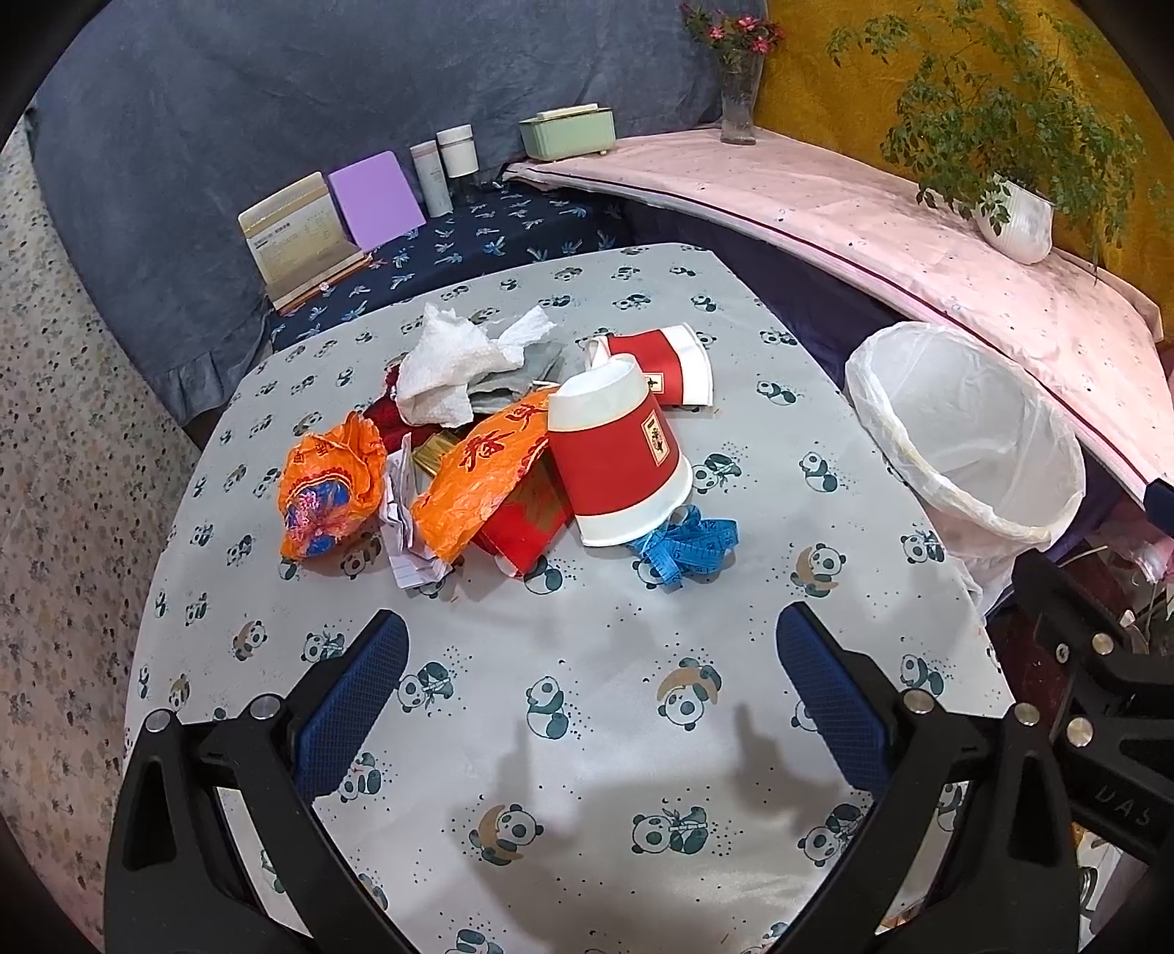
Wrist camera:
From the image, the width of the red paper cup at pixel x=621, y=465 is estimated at 2.5in.
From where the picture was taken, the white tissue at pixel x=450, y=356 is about 12.1in away.
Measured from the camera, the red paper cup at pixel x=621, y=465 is 9.1in away.
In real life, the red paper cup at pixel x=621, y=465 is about 3.6in long.
